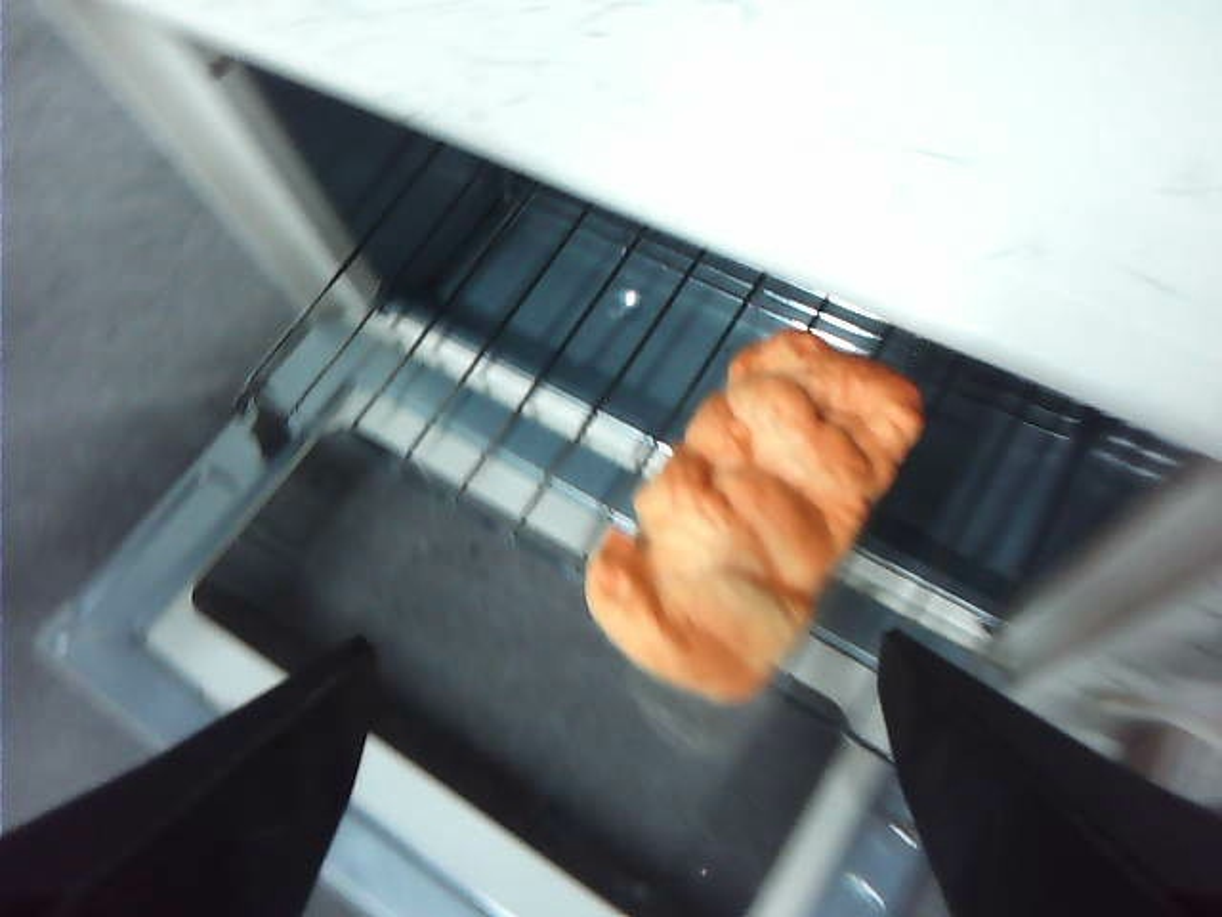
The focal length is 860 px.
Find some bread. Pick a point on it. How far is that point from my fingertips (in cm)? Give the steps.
Where the fingertips would meet: pixel (633, 662), depth: about 12.3 cm
Bread: pixel (755, 512), depth: about 21.3 cm
Ahead = object depth - fingertip depth = 21.3 - 12.3 = 9.0 cm
Right of the fingertips: about 3.1 cm
Down from the fingertips: about -1.5 cm
Distance = sqrt(ahead^2 + right^2 + down^2) = sqrt(9.0^2 + 3.1^2 + (-1.5)^2) = 9.6 cm
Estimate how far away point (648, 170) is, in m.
0.156
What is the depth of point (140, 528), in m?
0.363
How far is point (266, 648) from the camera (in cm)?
33.6
